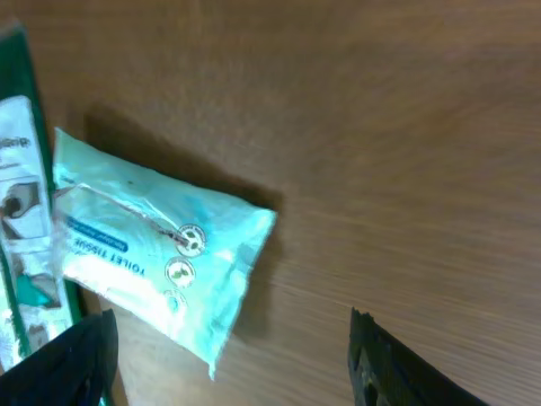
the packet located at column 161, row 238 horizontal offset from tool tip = Left by 2.8 cm.
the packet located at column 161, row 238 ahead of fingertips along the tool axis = 6.7 cm.
